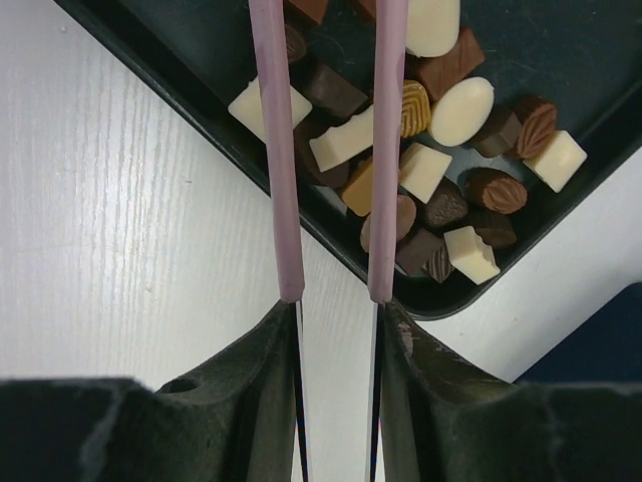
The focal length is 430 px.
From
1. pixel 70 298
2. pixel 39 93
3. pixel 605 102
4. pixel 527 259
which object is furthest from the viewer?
pixel 527 259

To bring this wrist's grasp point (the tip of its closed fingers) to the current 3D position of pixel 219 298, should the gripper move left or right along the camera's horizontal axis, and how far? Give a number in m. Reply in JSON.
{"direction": "left", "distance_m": 0.062}

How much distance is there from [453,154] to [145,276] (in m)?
0.178

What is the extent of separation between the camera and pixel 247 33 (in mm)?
193

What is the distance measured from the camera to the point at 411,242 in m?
0.230

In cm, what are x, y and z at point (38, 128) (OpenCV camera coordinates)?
(-12.0, -4.8, 19.0)

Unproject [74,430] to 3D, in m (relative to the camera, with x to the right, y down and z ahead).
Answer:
(-0.018, 0.014, 0.032)

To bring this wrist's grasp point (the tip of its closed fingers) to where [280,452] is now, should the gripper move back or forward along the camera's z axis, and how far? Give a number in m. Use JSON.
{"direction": "back", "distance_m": 0.058}

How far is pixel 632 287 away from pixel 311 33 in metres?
0.302

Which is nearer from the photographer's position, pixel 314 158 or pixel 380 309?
pixel 380 309

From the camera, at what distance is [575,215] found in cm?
28.2

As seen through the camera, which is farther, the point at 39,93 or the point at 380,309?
the point at 39,93

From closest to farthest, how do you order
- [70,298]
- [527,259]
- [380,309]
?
[380,309] < [70,298] < [527,259]

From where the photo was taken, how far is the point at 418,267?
0.233 m

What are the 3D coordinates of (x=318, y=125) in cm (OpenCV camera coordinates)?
(-0.1, -5.4, 20.1)

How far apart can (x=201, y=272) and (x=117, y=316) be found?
49 mm

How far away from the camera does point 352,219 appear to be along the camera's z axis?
23.3cm

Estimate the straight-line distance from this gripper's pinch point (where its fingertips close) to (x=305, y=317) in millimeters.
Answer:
116

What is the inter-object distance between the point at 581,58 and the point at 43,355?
33.3 cm

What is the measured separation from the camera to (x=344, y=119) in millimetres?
200

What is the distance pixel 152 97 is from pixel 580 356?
32.6cm

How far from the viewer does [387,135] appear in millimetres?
99

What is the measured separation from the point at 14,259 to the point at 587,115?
0.318 m

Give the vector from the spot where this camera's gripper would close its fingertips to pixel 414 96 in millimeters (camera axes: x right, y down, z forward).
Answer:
(39, -88, 55)

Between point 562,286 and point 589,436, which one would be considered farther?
point 562,286

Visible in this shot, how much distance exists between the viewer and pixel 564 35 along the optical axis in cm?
22.8

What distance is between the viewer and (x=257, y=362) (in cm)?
8.6
